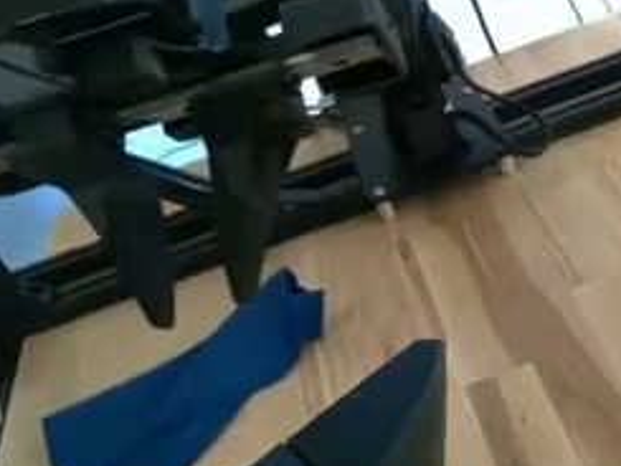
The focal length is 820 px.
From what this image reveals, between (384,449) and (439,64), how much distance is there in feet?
1.939

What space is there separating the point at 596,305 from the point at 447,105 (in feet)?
0.764

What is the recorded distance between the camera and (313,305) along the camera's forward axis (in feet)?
1.917

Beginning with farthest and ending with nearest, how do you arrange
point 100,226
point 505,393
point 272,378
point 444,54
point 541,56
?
1. point 541,56
2. point 444,54
3. point 272,378
4. point 505,393
5. point 100,226

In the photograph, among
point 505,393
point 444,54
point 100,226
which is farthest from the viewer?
point 444,54

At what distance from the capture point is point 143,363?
640 mm

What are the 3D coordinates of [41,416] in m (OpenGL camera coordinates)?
(-0.183, -0.129, -0.634)

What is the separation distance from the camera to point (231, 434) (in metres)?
0.549

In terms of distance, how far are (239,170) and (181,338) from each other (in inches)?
14.08

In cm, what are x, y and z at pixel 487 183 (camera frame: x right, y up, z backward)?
(14.5, 4.0, -66.0)

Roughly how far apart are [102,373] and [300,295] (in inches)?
6.57

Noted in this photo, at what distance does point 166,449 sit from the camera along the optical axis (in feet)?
1.812

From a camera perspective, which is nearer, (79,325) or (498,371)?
(498,371)

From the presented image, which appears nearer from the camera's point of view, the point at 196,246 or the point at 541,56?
the point at 196,246

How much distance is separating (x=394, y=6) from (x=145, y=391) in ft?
1.056

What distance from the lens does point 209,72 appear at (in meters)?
0.319

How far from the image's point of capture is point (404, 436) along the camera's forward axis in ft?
0.250

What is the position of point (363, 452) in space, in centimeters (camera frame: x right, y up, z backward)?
(0.5, -1.9, -7.3)

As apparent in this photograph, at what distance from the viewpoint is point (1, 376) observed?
0.689 m

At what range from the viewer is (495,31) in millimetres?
2695

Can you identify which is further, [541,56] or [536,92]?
[541,56]

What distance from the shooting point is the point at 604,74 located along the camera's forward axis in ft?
2.297

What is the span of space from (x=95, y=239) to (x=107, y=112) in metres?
0.466
